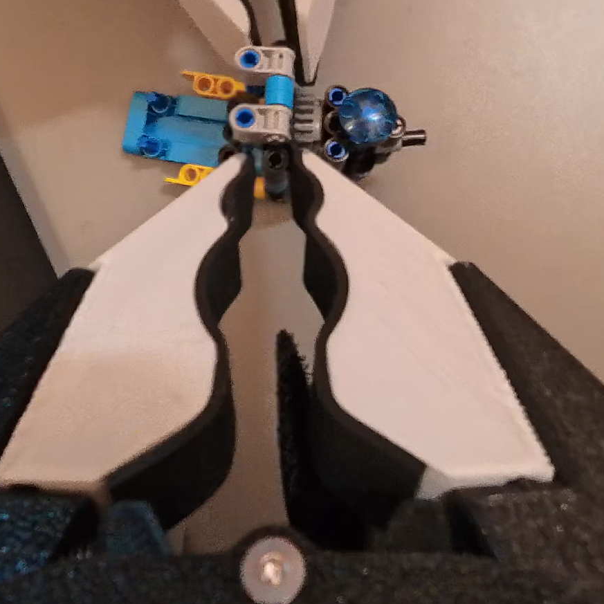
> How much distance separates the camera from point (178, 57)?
~19.5 cm.
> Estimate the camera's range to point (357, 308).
~8.8 cm.
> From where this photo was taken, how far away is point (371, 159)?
~15.5 cm.
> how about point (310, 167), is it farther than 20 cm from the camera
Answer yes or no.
No.
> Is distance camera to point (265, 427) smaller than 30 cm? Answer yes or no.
Yes.
